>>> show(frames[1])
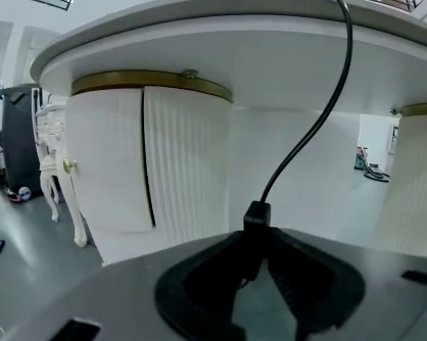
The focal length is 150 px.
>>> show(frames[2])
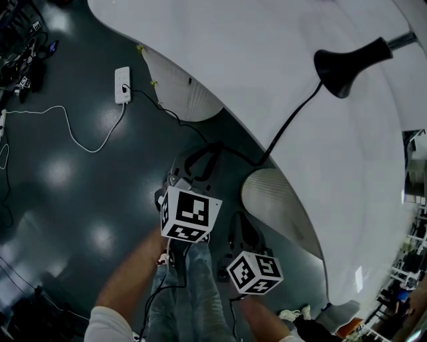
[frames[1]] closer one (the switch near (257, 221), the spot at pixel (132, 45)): The switch near (257, 221).
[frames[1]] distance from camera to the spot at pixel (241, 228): 77 centimeters.
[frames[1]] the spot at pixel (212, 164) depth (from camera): 30 centimeters.
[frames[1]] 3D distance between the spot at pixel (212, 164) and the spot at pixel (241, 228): 57 centimeters.
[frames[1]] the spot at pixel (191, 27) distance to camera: 10 centimeters.
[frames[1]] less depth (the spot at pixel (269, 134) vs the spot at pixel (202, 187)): The spot at pixel (202, 187).
